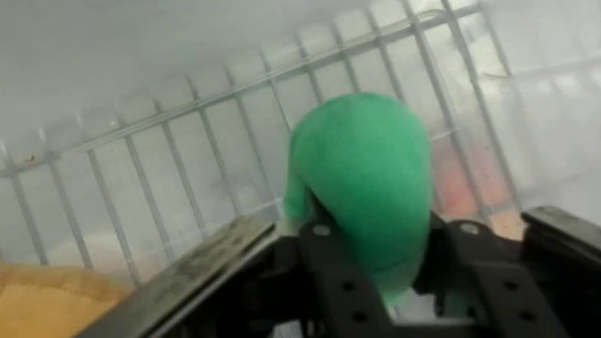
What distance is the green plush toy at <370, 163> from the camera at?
14.1 cm

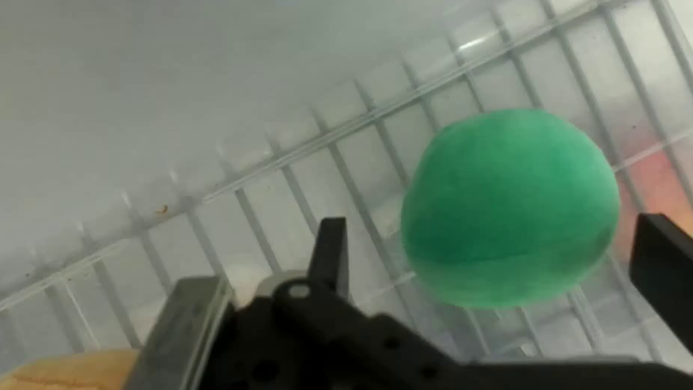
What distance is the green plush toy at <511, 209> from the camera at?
14.6 cm

